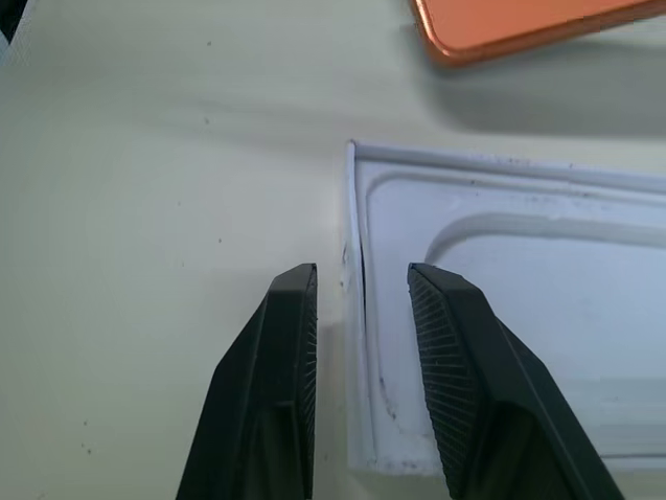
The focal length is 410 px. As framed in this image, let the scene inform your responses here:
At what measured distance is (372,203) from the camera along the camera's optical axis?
0.120 meters

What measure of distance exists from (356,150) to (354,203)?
20 mm

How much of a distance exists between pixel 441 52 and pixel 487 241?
7.2 cm

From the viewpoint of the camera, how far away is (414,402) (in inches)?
3.58

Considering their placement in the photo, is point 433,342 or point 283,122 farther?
point 283,122

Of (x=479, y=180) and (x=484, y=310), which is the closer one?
(x=484, y=310)

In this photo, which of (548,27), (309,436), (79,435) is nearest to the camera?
(309,436)

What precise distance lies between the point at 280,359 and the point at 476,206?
86 mm

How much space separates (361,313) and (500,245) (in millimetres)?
51

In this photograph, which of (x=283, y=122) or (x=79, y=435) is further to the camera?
(x=283, y=122)

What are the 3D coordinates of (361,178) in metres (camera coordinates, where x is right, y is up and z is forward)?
(0.008, 0.021, 0.124)

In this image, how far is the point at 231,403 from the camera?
0.199 ft

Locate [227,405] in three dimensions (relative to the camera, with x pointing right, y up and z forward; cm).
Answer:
(-1.6, -2.3, 6.1)

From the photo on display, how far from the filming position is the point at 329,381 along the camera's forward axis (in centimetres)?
9.7

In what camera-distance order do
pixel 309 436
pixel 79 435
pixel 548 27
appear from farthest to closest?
1. pixel 548 27
2. pixel 79 435
3. pixel 309 436

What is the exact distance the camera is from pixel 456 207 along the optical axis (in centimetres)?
12.4

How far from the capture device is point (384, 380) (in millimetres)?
93

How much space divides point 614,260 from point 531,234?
28 millimetres

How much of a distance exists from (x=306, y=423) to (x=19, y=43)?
0.186 m

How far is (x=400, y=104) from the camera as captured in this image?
16.9 cm

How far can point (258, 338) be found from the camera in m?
0.069

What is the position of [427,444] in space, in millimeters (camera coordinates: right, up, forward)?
(20, -41, 87)

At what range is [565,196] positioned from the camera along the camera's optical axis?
133mm
